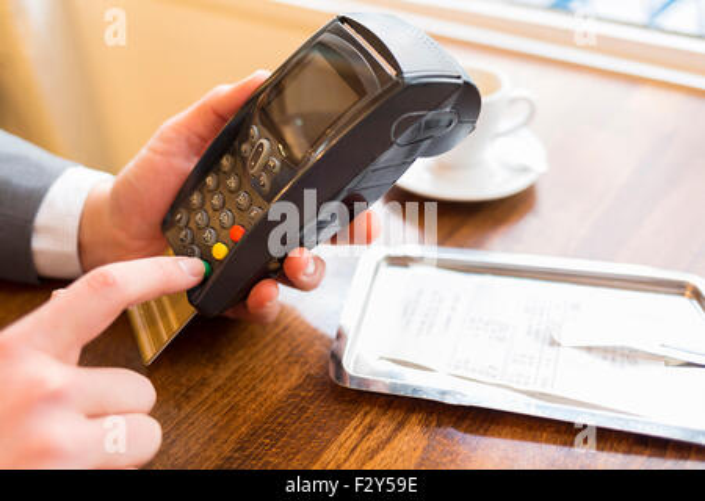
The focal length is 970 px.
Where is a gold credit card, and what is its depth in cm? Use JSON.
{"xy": [159, 323], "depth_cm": 63.0}
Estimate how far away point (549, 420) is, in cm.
57.9
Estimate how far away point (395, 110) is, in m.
0.56
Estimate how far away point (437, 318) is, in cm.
64.1
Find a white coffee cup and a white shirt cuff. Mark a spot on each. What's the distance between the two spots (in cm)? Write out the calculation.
White coffee cup: pixel (491, 116), depth ≈ 73.6 cm
White shirt cuff: pixel (61, 223), depth ≈ 69.5 cm
Gap across the image ≈ 32.3 cm
Depth gap = 73.6 - 69.5 = 4.1 cm
Distance = √(gap across the image² + depth gap²) = √(32.3² + 4.1²) = 32.6 cm
